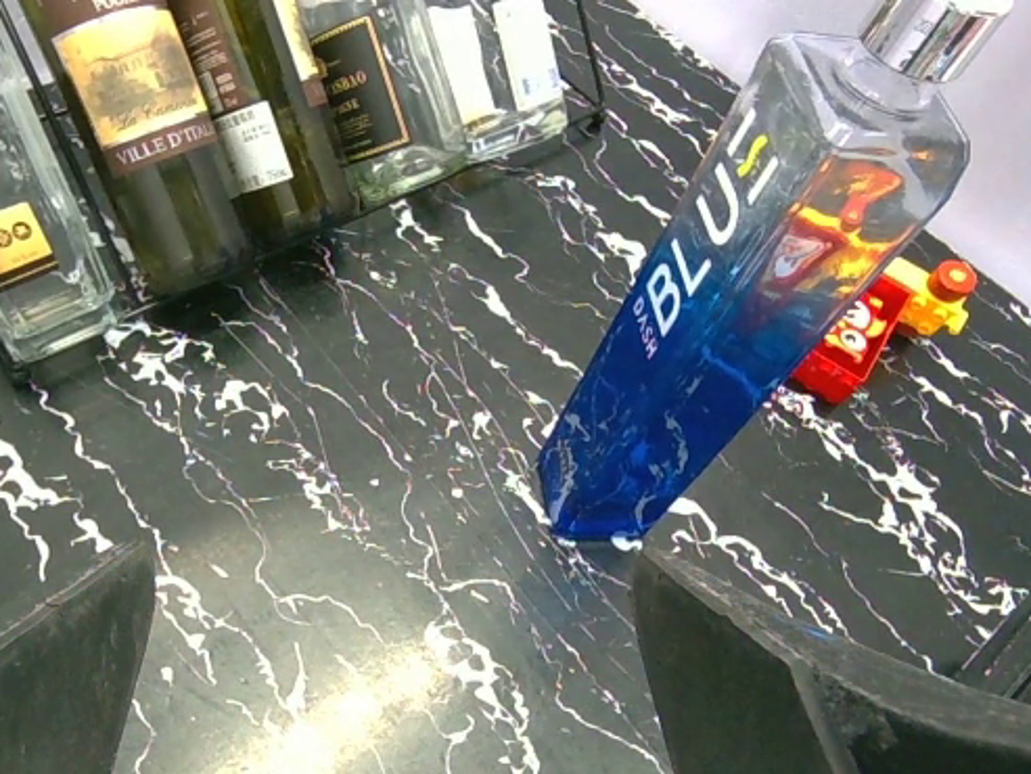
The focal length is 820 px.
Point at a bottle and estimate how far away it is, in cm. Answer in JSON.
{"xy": [839, 151], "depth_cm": 25.2}
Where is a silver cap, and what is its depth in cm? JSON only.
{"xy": [946, 5], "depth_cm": 22.6}
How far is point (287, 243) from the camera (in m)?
0.531
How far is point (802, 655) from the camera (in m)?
0.100
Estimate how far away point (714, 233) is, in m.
0.306
